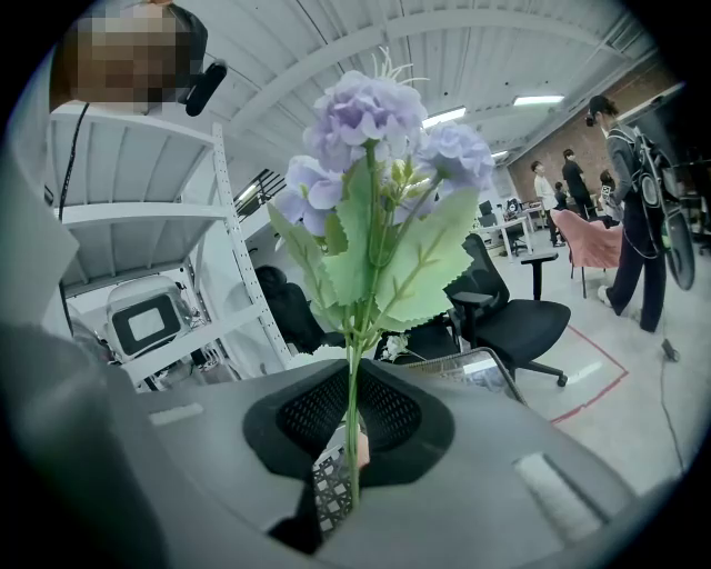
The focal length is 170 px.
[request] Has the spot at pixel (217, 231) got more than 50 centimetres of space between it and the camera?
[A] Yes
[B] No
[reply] A
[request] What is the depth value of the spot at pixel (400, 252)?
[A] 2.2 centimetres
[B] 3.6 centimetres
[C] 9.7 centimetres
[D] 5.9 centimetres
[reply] C
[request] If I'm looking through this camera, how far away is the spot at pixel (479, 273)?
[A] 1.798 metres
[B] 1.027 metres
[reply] B
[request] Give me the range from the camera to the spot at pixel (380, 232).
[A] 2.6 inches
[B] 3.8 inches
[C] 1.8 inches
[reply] B
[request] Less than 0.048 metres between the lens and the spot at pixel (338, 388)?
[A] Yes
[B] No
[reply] B
